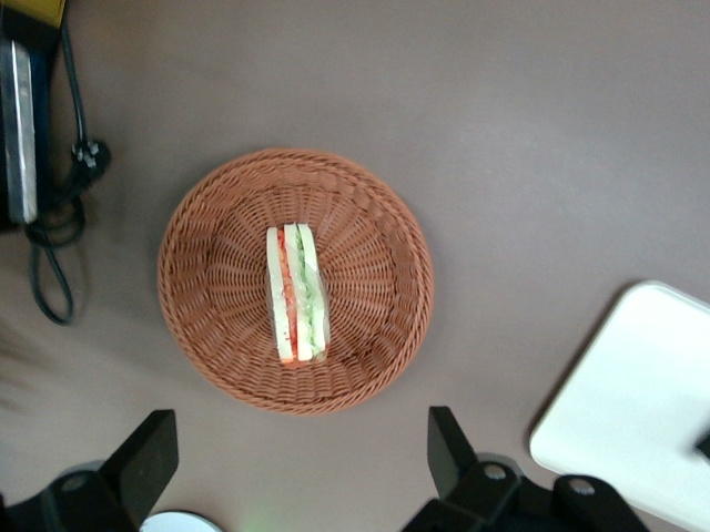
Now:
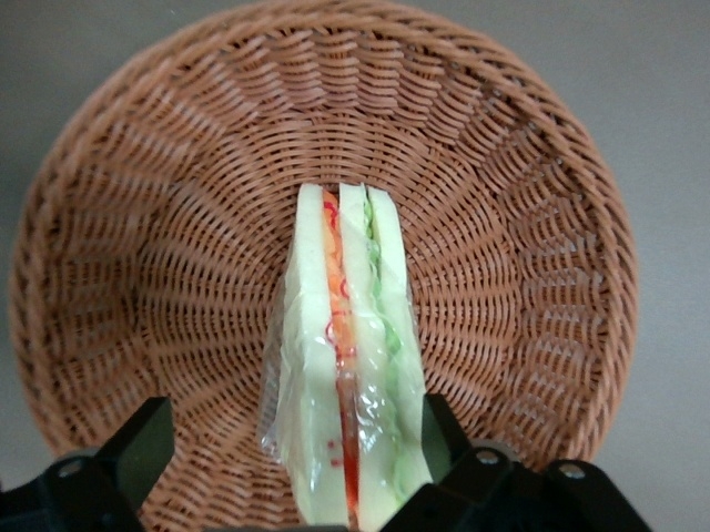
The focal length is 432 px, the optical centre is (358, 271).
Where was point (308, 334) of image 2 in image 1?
[274, 295]
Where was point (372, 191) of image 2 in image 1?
[299, 225]
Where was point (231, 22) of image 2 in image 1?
[218, 174]
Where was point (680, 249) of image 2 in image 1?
[473, 212]
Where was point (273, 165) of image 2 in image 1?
[254, 219]
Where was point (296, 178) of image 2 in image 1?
[266, 222]
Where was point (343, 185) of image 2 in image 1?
[285, 225]
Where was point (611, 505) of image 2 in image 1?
on the gripper
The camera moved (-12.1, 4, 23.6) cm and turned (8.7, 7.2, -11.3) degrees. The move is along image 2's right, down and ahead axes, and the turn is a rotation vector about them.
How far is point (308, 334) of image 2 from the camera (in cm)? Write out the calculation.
In image 1: (274, 295)
Lens distortion: small
Without the rotation = (274, 295) rotated by (-8.7, -7.2, 11.3) degrees = (204, 340)
Shift in x = 204 − 308 = -104 px
Pixels from centre = 204 − 358 = -154 px
Depth = (focal length × move right − pixels from centre × move ahead) ÷ shift = (432 × (-12.1) − (-154) × 23.6) ÷ (-104) = (-5227.2 − (-3634.4)) ÷ (-104) = -1592.8 ÷ (-104) = 15.3 cm
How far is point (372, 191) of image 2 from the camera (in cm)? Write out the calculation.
In image 1: (299, 225)
Lens distortion: small
Without the rotation = (299, 225) rotated by (-8.7, -7.2, 11.3) degrees = (247, 274)
Shift in x = 247 − 372 = -125 px
Pixels from centre = 247 − 358 = -111 px
Depth = (focal length × move right − pixels from centre × move ahead) ÷ shift = (432 × (-12.1) − (-111) × 23.6) ÷ (-125) = (-5227.2 − (-2619.6)) ÷ (-125) = -2607.6 ÷ (-125) = 20.9 cm
